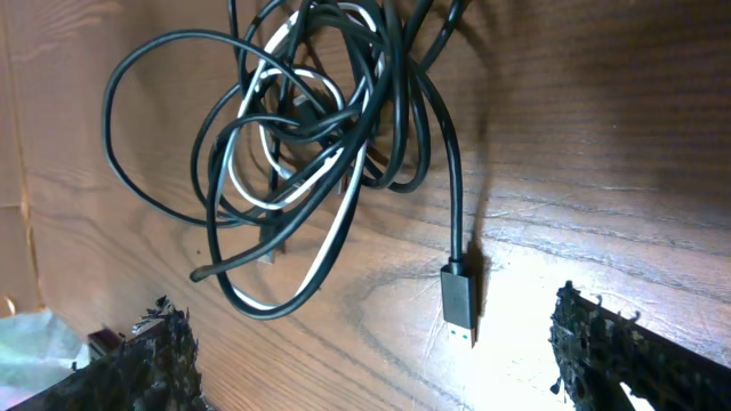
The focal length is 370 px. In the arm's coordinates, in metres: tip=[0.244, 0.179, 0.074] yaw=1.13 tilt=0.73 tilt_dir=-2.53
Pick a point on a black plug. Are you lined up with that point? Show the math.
Black plug: at (458, 299)
Spot straight below the gripper: (486, 267)
Offset right in the picture ≈ -0.009 m
Offset up in the picture ≈ -0.015 m
Picture right, in the arm's axes = (cos(yaw), sin(yaw)) = (cos(1.13), sin(1.13)) = (0.427, 0.904)
Picture up, in the arm's axes = (-sin(yaw), cos(yaw)) = (-0.904, 0.427)
Move = offset right * picture right + offset up * picture up = -0.009 * (0.427, 0.904) + (-0.015) * (-0.904, 0.427) = (0.010, -0.015) m
New position = tip + move = (0.244, 0.179) + (0.010, -0.015) = (0.254, 0.164) m
Distance to move = sqrt(0.010^2 + (-0.015)^2) = 0.018 m
Lined up (within 0.02 m)? 0.018 < 0.02, so yes
